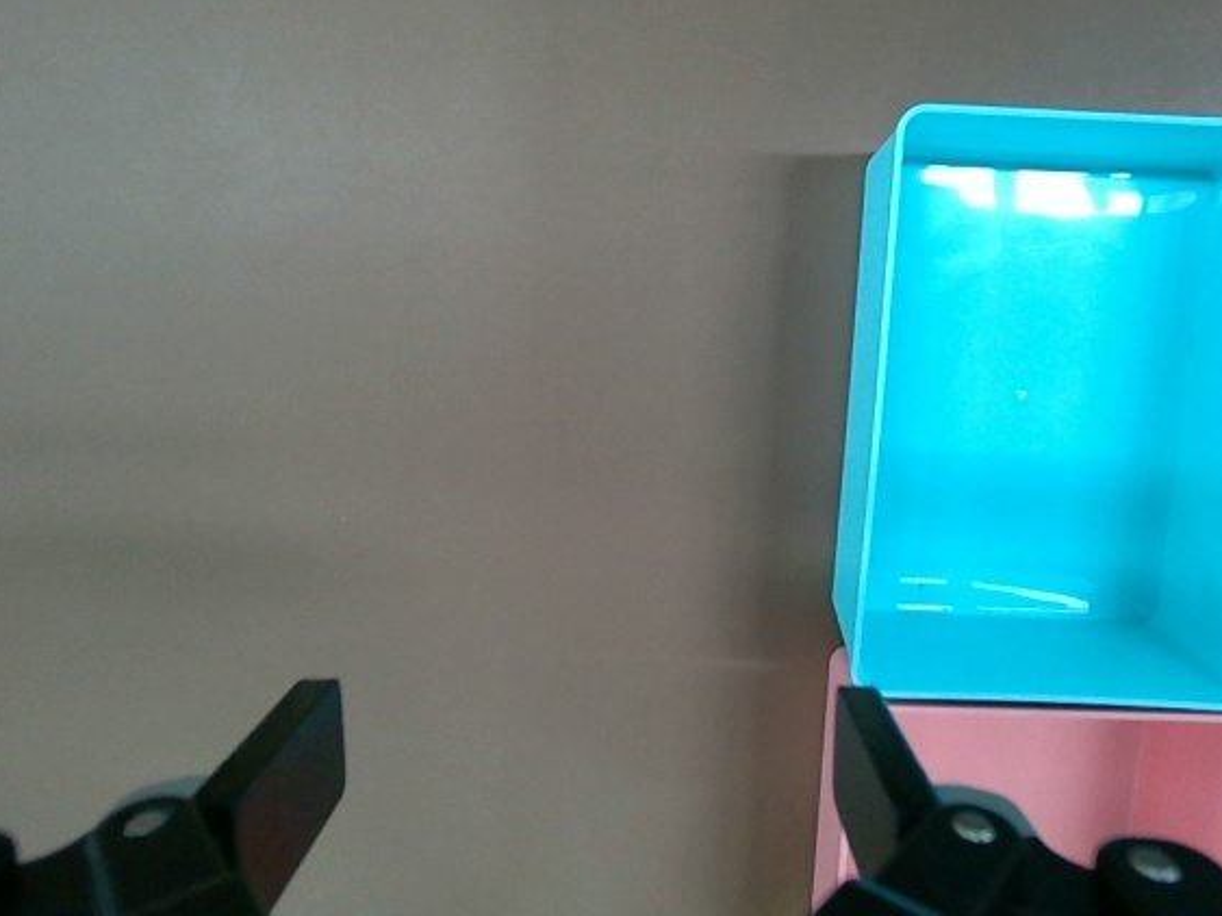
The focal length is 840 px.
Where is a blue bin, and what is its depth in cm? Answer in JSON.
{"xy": [1097, 307], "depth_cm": 53.5}
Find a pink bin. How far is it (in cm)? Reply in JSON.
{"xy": [1097, 775], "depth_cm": 57.8}
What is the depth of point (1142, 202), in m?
0.526
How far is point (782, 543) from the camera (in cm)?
55.7
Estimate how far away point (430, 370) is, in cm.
54.2
